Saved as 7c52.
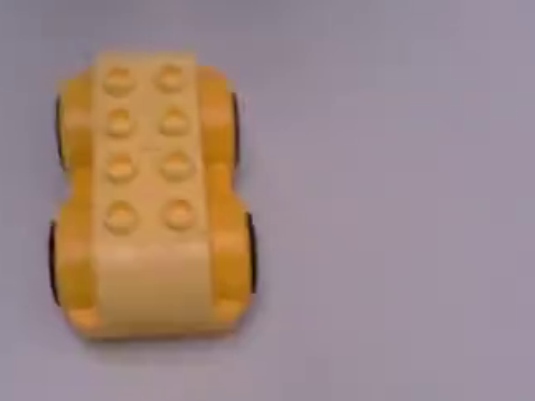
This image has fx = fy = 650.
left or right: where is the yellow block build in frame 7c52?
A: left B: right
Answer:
A: left
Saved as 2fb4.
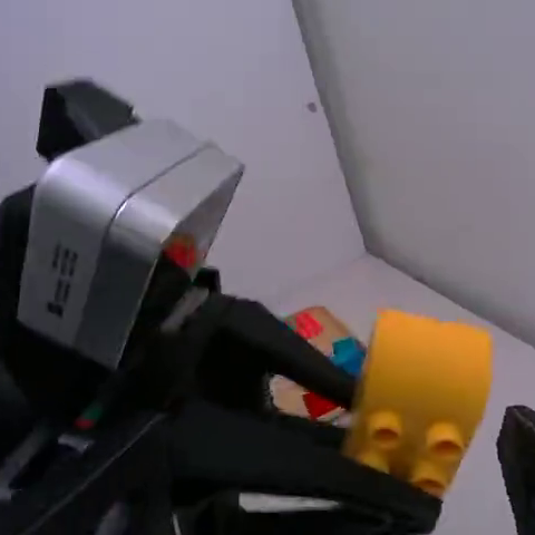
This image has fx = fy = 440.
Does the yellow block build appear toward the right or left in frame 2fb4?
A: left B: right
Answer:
B: right
